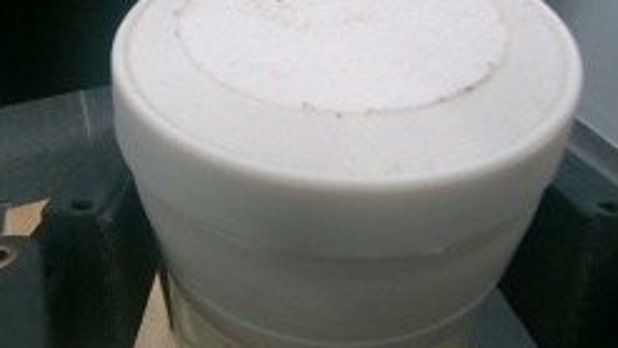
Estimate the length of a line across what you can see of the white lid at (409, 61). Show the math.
Actual span ≈ 5.6 cm
Edge pixels: (116, 61), (579, 61)
Apparent span = 579 - 116 = 463 px
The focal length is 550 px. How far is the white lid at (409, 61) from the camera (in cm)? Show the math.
Depth = focal length × actual span / apparent span = 550 × 5.6 / 463 = 6.7 cm
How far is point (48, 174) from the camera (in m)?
1.576
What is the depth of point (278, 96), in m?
0.061
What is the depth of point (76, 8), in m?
1.455
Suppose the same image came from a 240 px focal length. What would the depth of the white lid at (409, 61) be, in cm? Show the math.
Depth = focal length × actual span / apparent span = 240 × 5.6 / 463 = 2.9 cm
